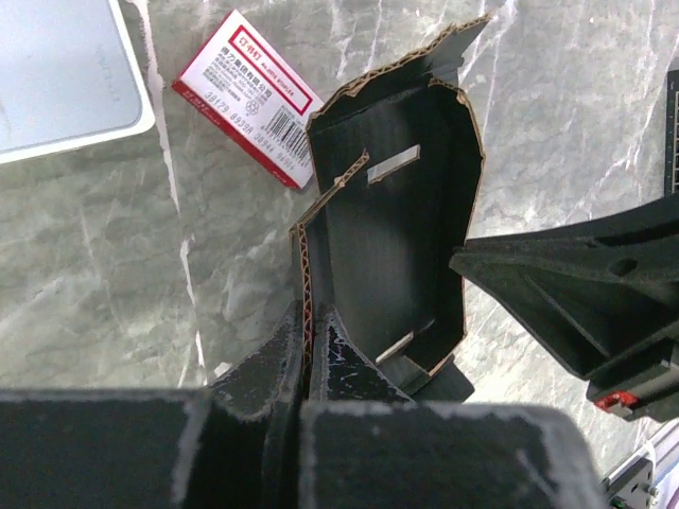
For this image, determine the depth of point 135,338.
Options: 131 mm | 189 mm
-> 189 mm
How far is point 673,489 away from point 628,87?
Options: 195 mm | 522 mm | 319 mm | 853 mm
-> 522 mm
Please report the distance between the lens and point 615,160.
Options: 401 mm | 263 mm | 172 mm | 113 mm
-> 401 mm
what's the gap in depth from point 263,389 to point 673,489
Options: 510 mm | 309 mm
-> 510 mm
